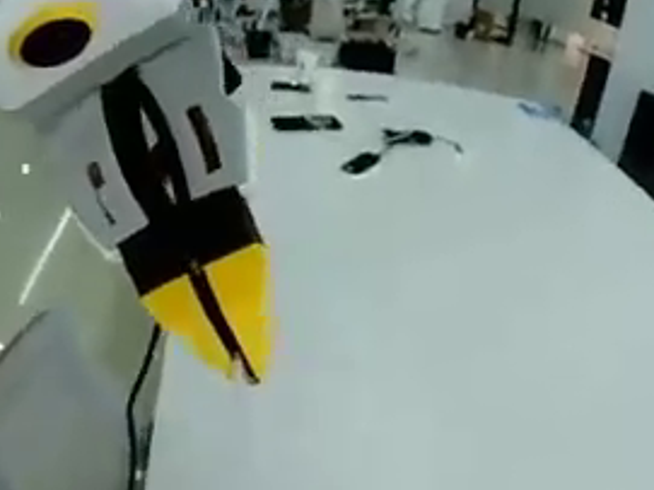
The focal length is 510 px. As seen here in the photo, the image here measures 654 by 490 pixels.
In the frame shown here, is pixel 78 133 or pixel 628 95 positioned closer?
pixel 78 133

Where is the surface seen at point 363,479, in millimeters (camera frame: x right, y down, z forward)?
(38, 221, 448)

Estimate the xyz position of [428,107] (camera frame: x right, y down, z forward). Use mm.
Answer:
(310, -422, 1495)

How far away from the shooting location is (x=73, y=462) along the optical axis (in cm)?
36.4

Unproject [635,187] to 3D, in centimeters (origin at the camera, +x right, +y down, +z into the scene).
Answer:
(90.1, -19.9, 129.0)

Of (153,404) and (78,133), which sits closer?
(78,133)

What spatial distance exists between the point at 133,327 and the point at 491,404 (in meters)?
1.773

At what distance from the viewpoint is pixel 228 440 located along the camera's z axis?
0.464 meters

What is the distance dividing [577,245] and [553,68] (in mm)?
5788

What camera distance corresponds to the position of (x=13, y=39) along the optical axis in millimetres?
125

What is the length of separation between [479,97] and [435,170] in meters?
0.804

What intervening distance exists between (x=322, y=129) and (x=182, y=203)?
3.427ft

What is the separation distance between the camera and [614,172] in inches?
53.21

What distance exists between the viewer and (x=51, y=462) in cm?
34.2

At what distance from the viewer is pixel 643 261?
0.913m

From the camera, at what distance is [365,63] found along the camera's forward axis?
478.6cm

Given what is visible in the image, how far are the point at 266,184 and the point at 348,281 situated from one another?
0.990 feet

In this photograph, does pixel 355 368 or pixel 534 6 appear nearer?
pixel 355 368

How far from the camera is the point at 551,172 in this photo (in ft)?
3.978

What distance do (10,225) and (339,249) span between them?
249.7cm

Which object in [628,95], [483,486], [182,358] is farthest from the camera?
[628,95]

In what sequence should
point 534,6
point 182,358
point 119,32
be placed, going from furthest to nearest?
point 534,6
point 182,358
point 119,32

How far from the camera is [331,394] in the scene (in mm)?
533
